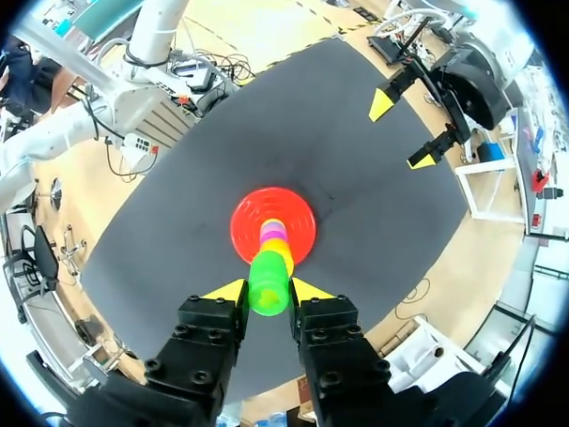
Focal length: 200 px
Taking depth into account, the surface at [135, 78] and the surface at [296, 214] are 53.6cm apart.
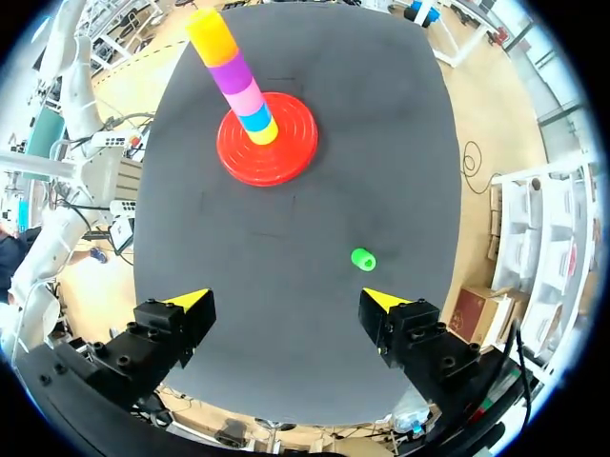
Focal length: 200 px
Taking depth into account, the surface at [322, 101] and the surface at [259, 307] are 38.5cm apart.
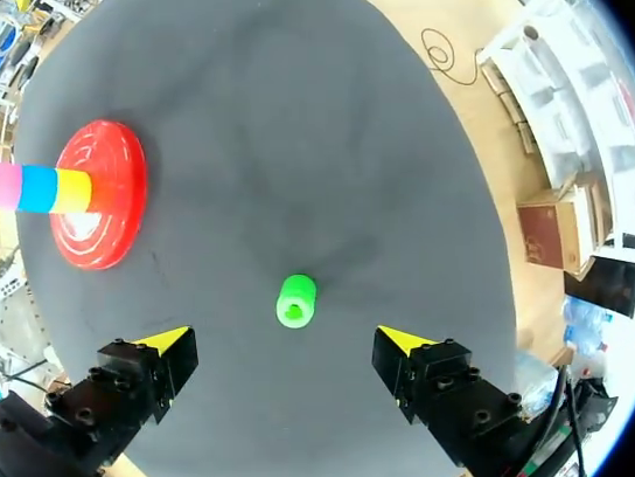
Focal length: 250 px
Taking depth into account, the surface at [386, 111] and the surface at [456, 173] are 8.5cm apart.
